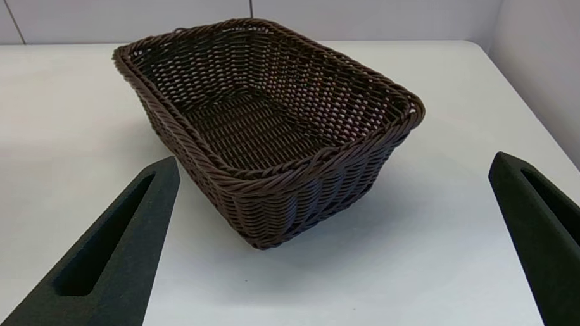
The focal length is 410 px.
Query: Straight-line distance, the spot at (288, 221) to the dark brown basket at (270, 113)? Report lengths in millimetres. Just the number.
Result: 209
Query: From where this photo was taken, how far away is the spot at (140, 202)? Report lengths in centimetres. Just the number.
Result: 10.1
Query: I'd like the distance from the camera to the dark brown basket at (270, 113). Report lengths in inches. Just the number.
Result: 20.2
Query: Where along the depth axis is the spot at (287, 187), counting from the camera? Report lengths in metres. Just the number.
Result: 0.294
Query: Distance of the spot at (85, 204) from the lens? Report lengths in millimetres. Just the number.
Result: 413
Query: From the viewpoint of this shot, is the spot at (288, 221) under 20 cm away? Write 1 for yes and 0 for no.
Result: 0
